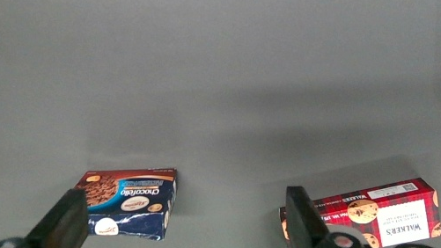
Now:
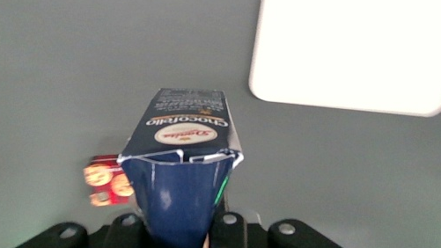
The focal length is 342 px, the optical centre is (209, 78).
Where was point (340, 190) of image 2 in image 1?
out of view
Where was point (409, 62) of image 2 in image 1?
out of view
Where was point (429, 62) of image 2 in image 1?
out of view
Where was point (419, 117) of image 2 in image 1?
out of view
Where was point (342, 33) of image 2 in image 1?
out of view
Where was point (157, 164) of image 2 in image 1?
moved
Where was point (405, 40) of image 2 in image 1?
out of view
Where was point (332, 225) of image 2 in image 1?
out of view
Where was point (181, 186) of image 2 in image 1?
moved
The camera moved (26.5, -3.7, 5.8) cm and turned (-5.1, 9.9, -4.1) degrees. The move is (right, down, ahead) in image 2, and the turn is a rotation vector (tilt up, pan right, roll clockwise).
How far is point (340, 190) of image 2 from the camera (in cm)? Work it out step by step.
Same point in image 1: out of view, so can't triangulate
Depth by eye ≈ 61.4 cm
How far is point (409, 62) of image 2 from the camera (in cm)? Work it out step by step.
Same point in image 1: out of view, so can't triangulate
Depth by eye ≈ 54.3 cm
